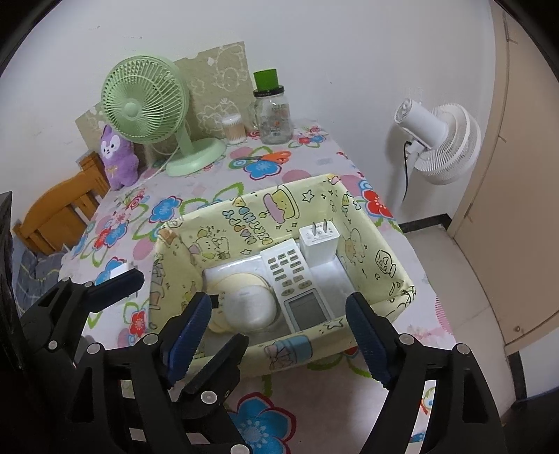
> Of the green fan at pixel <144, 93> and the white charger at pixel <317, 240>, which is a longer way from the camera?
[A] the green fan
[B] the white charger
[A]
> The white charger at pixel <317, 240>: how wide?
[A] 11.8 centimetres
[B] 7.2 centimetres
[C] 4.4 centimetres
[C]
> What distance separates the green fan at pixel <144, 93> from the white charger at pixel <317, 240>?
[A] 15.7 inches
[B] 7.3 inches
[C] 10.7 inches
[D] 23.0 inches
[A]
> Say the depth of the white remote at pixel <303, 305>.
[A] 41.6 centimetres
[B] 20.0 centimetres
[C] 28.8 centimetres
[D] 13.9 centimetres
[B]
